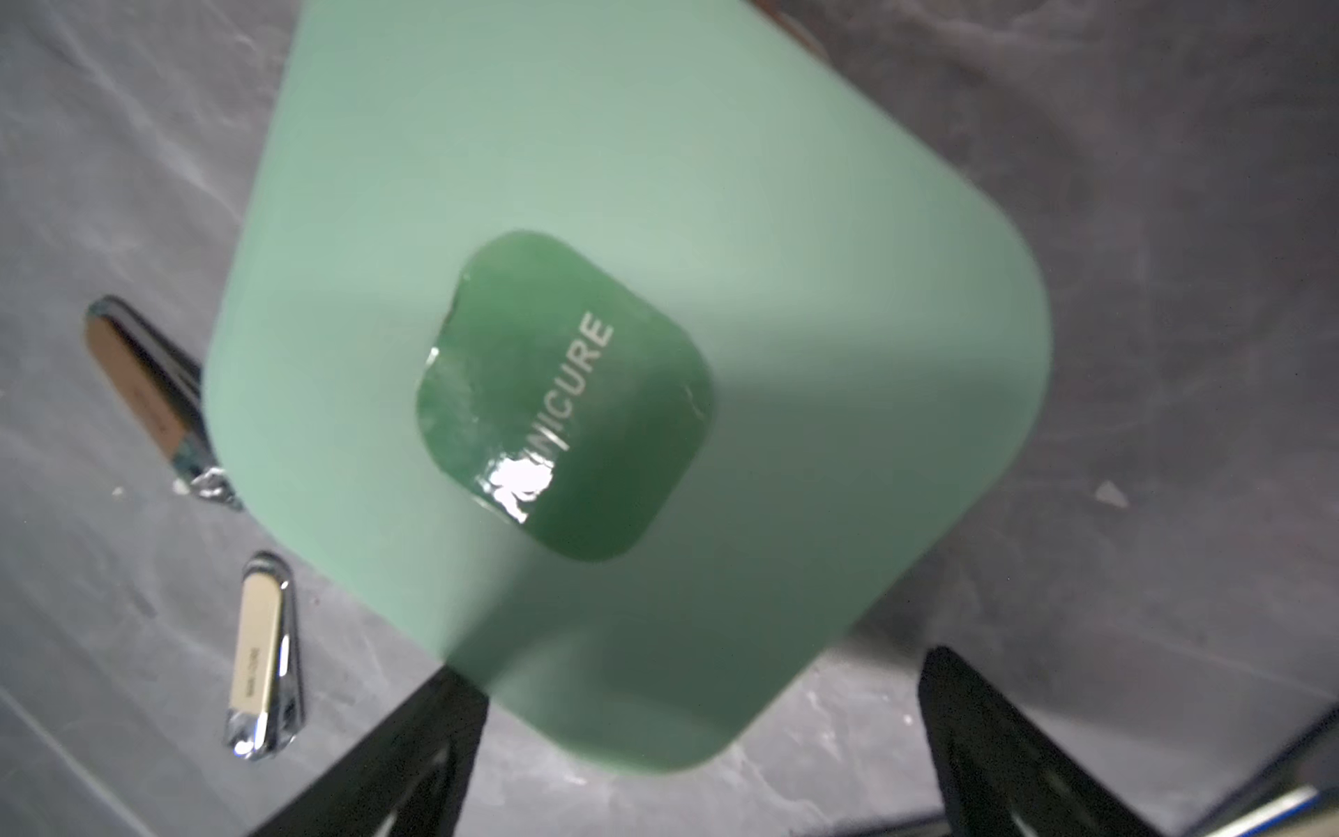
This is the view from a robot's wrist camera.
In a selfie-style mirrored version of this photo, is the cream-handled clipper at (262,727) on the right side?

yes

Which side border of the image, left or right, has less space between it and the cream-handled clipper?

left

